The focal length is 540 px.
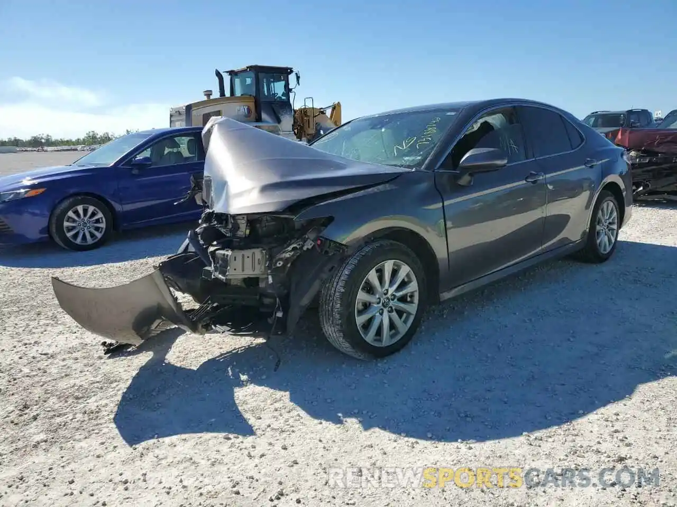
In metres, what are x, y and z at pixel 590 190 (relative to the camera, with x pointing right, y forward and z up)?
(2.37, 5.05, 0.60)

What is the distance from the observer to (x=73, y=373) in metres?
3.54

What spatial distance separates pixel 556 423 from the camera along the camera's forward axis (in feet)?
9.04

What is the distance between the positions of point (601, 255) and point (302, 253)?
3.57 metres

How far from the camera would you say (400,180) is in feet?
11.7

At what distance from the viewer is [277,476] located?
7.97 feet

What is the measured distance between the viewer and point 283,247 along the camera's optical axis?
10.7 ft

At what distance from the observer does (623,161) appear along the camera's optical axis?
5.60 metres

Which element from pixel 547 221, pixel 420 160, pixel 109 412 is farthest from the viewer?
pixel 547 221

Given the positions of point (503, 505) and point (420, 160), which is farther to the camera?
point (420, 160)

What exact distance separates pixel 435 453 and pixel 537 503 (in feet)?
1.67

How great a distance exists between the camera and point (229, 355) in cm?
370

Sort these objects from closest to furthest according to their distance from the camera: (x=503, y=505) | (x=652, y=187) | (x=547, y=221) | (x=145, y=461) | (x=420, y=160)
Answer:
(x=503, y=505), (x=145, y=461), (x=420, y=160), (x=547, y=221), (x=652, y=187)

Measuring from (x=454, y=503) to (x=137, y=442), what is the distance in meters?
1.60

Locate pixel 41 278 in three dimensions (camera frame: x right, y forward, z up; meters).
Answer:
(-3.28, 5.92, -0.27)

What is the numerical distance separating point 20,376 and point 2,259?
4.18 meters

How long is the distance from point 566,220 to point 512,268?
2.96ft

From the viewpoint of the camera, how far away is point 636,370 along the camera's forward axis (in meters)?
3.28

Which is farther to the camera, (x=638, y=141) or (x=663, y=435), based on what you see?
(x=638, y=141)

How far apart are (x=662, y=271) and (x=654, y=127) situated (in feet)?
18.2

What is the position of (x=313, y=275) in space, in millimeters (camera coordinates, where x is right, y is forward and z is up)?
(-148, 3219, -132)

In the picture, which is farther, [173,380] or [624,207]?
[624,207]

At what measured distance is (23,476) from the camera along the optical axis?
2.52m
